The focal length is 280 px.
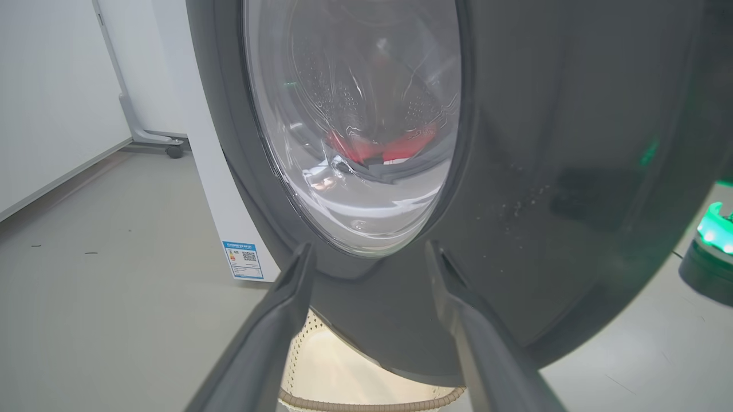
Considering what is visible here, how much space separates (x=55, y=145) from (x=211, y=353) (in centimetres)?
81.3

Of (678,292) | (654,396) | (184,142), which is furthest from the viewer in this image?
(184,142)

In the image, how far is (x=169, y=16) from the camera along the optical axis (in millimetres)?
324

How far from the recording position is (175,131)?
1.009 meters

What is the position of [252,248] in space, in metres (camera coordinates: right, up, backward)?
(-0.214, -0.056, -0.521)

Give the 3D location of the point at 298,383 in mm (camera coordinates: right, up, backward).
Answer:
(-103, -248, -415)

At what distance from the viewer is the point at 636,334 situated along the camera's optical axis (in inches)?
23.91

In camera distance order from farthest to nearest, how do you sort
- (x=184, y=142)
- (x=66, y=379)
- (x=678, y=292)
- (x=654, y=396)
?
1. (x=184, y=142)
2. (x=678, y=292)
3. (x=654, y=396)
4. (x=66, y=379)

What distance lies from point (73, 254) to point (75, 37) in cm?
69.3

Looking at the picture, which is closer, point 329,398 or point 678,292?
point 329,398

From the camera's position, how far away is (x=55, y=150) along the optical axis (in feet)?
2.391

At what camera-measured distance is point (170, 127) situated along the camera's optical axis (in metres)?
1.002

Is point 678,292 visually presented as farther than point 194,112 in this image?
Yes

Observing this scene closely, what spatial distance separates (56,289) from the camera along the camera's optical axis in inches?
17.35

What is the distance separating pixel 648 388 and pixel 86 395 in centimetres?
93.7

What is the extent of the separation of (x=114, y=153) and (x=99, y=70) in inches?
11.29

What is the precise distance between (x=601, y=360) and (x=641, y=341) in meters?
0.155

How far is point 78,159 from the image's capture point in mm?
803

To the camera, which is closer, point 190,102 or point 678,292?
point 190,102

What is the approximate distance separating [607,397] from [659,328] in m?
0.313

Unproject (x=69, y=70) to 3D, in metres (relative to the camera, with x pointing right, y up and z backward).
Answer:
(-0.852, 0.425, -0.742)

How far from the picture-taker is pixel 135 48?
0.846 m

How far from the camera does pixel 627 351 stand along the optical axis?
56.4 cm
